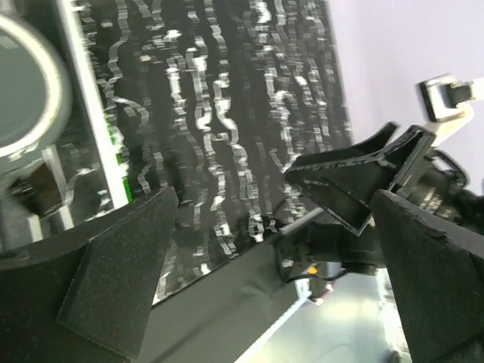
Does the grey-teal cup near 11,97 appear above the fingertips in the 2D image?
yes
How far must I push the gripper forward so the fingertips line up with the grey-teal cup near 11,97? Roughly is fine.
around 4 centimeters
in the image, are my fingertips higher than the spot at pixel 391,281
yes
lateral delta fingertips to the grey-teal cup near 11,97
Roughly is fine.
left 12 centimeters
